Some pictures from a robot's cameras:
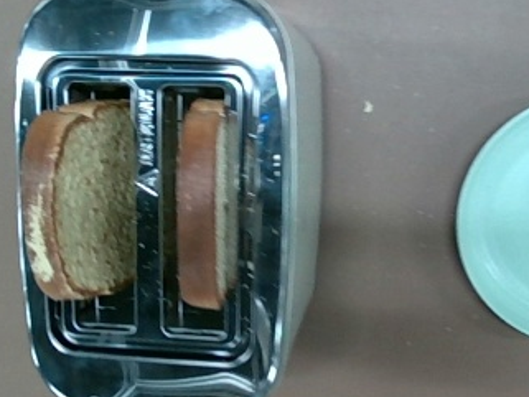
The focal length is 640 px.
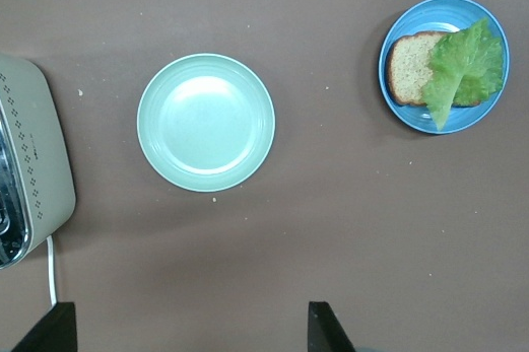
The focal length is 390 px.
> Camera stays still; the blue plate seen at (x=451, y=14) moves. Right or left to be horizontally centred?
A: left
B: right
A: left
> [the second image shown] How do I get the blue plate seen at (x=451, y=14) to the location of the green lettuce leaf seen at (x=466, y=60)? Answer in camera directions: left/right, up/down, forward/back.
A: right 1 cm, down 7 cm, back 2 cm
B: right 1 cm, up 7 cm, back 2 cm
A: right 1 cm, down 7 cm, back 2 cm
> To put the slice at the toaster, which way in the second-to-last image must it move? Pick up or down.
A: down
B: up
B: up
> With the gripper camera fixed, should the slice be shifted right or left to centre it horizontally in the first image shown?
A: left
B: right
B: right
